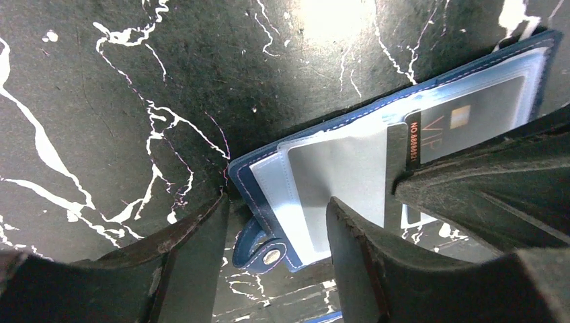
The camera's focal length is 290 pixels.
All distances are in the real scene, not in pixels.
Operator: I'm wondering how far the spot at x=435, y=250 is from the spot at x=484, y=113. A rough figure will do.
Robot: About 14 cm
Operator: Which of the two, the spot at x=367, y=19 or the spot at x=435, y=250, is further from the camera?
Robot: The spot at x=435, y=250
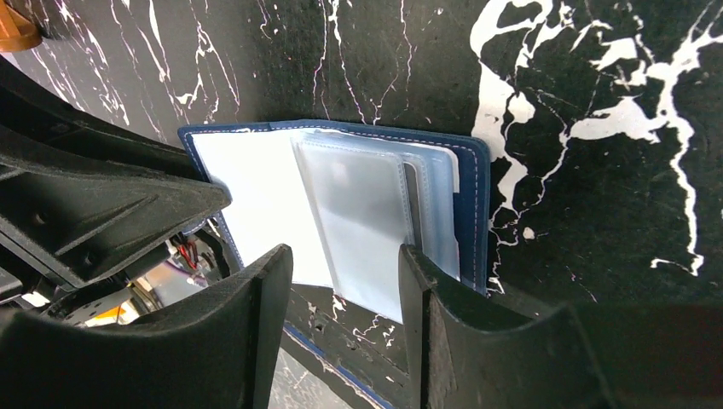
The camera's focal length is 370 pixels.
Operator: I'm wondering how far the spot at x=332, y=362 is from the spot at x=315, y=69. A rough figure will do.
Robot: About 24 cm
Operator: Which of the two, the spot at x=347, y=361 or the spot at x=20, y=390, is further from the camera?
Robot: The spot at x=347, y=361
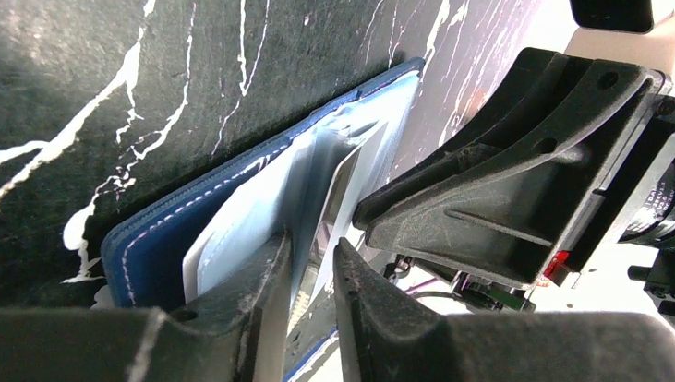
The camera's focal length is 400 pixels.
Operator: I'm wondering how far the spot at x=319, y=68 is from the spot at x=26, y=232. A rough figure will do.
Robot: About 9 cm
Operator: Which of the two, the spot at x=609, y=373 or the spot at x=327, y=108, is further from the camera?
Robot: The spot at x=327, y=108
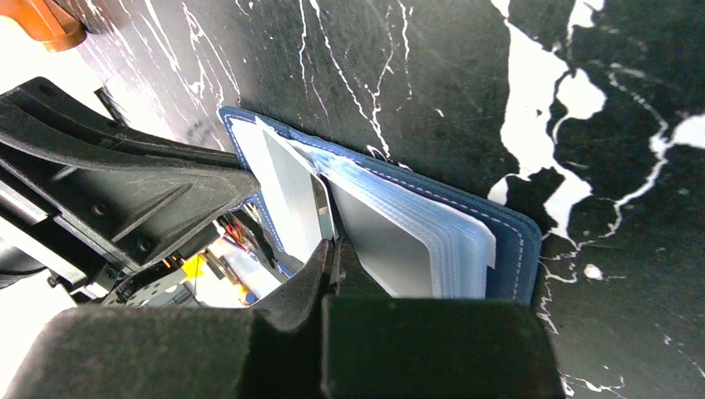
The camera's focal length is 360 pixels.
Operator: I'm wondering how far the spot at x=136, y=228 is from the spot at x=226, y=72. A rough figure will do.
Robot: About 10 cm
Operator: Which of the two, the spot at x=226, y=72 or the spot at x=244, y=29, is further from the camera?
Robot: The spot at x=226, y=72
